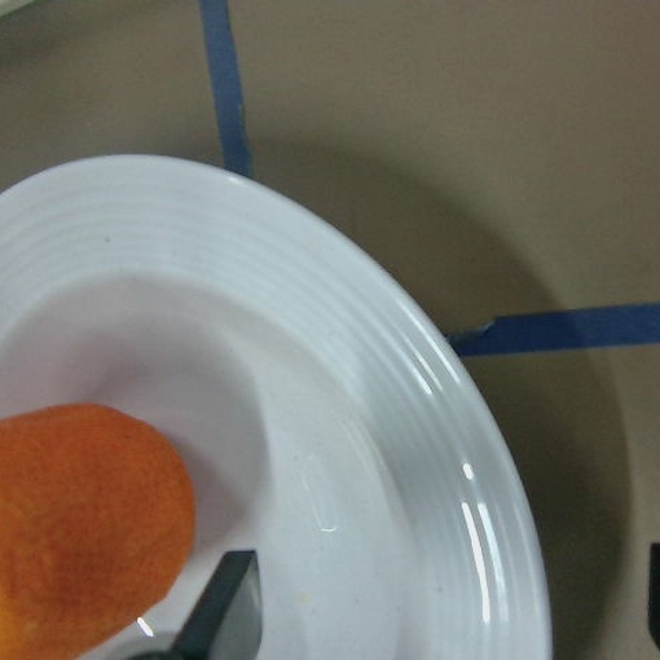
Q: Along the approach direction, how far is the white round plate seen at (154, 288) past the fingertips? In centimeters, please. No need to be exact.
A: 2
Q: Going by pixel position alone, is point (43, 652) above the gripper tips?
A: no
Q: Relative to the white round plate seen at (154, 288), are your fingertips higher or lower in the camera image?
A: lower
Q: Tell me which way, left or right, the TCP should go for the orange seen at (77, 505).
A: left
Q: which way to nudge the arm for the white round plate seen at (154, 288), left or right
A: left
